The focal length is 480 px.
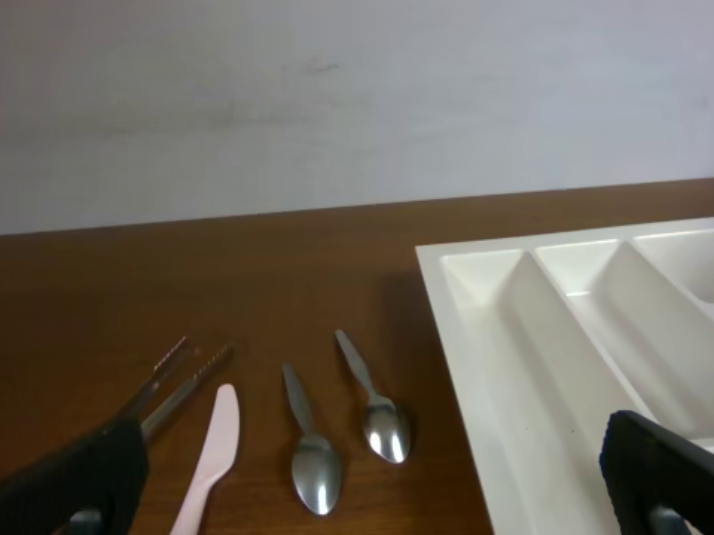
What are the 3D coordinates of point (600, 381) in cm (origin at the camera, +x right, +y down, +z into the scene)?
(14.2, 6.6, 27.4)

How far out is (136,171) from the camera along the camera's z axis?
59.8 cm

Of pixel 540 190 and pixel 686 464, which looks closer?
pixel 686 464

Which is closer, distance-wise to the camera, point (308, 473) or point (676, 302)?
point (308, 473)

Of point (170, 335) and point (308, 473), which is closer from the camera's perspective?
point (308, 473)

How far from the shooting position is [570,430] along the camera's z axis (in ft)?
0.960

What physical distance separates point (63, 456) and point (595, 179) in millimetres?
651

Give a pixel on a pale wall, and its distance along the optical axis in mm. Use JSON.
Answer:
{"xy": [345, 103], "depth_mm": 562}

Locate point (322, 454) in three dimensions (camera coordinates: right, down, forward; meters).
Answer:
(-0.021, 0.112, 0.290)

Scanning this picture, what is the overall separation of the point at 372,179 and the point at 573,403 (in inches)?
14.98

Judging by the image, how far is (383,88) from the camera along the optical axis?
55.5 cm

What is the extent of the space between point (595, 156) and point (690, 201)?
12.0 cm

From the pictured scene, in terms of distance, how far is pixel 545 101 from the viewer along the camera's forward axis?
56.0 centimetres

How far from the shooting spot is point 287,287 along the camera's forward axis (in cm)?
47.0

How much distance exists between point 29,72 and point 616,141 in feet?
2.254

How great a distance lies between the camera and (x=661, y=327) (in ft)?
1.108

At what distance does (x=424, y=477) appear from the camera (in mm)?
276

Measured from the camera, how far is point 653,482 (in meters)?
0.077
